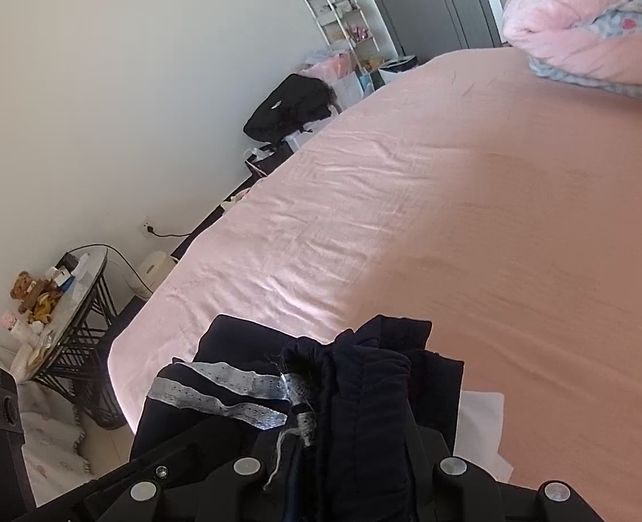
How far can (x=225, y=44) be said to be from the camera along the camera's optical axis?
167.5 cm

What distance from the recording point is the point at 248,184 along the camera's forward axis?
1.902 metres

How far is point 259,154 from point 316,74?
0.596 metres

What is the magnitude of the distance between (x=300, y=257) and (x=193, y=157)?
60.26 inches

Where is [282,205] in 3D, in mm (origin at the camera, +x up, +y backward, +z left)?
(101, -622, 70)

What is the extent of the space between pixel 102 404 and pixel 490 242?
150.1 centimetres

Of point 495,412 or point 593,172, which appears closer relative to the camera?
point 495,412

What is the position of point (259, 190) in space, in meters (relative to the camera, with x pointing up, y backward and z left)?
(0.149, -0.721, 0.130)

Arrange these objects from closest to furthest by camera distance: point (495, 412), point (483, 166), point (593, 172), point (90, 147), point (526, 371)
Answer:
point (495, 412) → point (526, 371) → point (593, 172) → point (483, 166) → point (90, 147)

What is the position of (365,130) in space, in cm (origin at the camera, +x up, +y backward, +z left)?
(28.8, -72.4, -9.1)

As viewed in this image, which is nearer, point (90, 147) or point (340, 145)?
point (340, 145)

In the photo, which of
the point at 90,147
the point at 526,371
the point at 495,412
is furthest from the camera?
the point at 90,147

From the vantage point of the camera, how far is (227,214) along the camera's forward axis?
0.703 meters

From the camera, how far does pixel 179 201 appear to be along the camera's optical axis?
173.4 cm

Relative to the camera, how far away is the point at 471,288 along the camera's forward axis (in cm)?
31.8

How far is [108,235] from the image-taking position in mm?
1528

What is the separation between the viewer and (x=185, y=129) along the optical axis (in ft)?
5.505

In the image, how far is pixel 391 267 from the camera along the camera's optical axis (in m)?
0.387

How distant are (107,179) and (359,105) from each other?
51.43 inches

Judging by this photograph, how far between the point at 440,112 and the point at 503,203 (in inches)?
13.97

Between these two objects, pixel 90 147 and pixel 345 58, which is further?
pixel 345 58

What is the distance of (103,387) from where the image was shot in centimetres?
120.8

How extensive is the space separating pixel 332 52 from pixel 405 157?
5.836 ft
